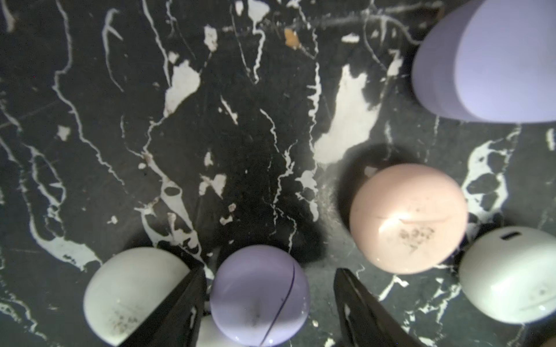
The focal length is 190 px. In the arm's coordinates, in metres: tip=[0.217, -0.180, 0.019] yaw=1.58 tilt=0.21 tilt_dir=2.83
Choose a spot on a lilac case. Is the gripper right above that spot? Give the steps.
Lilac case: at (260, 295)
Where the gripper would land: (272, 279)
Gap right in the image ≈ -0.006 m
Gap up in the image ≈ -0.002 m
Image right, in the arm's axes = (cos(yaw), sin(yaw)) = (cos(1.58), sin(1.58)) = (-0.009, 1.000)
Image up, in the arm's axes = (-sin(yaw), cos(yaw)) = (-1.000, -0.009)
Move = gap right × image right + gap up × image up = -0.006 × (-0.009, 1.000) + (-0.002) × (-1.000, -0.009) = (0.002, -0.006) m
New position = tip + move = (0.217, -0.180) + (0.002, -0.006) = (0.219, -0.186) m
Length of the move = √(0.002² + (-0.006)²) = 0.006 m
Lined up (within 0.02 m)? 0.006 < 0.02, so yes
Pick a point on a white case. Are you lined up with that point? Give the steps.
White case: at (132, 291)
Where the gripper would land: (272, 279)
Gap right in the image ≈ -0.063 m
Gap up in the image ≈ 0.003 m
Image right, in the arm's axes = (cos(yaw), sin(yaw)) = (cos(1.58), sin(1.58)) = (-0.009, 1.000)
Image up, in the arm's axes = (-sin(yaw), cos(yaw)) = (-1.000, -0.009)
Move = gap right × image right + gap up × image up = -0.063 × (-0.009, 1.000) + 0.003 × (-1.000, -0.009) = (-0.002, -0.063) m
New position = tip + move = (0.217, -0.180) + (-0.002, -0.063) = (0.215, -0.243) m
Length of the move = √((-0.002)² + (-0.063)²) = 0.063 m
Lined up (within 0.02 m)? 0.063 ≥ 0.02, so no
